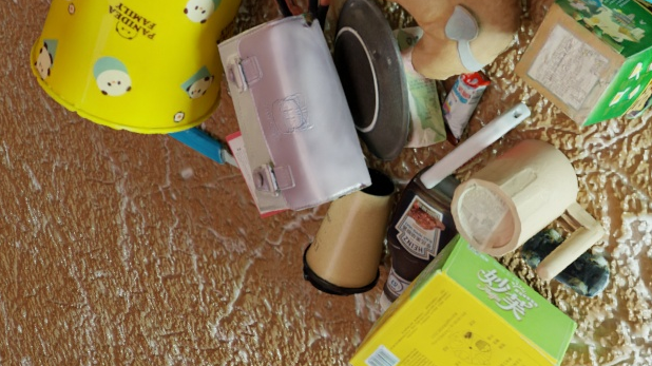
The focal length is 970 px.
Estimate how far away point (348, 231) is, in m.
1.06
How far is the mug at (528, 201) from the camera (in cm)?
92.8
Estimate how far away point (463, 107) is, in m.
0.97
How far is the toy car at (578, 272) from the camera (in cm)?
95.9
